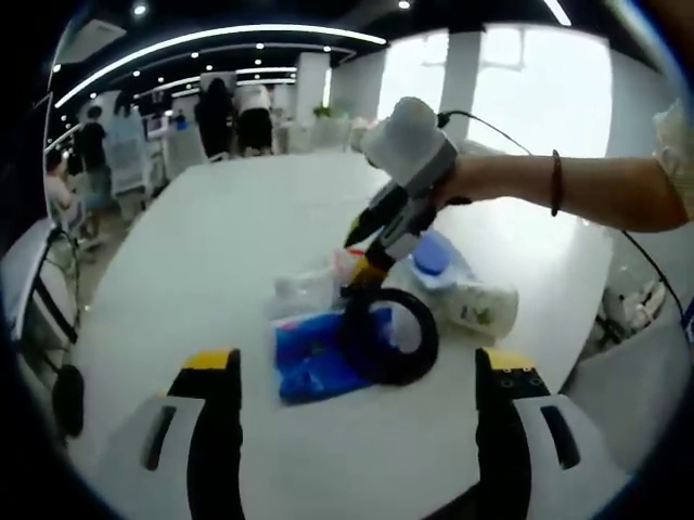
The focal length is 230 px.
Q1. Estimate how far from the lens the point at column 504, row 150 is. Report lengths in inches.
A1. 77.3 in

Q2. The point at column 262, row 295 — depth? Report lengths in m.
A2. 0.276 m

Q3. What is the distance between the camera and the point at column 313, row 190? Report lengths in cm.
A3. 60.0 cm

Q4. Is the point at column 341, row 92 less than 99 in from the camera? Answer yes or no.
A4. No

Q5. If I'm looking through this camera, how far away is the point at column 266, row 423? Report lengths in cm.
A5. 14.9 cm

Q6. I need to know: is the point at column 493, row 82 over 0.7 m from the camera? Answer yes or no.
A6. Yes

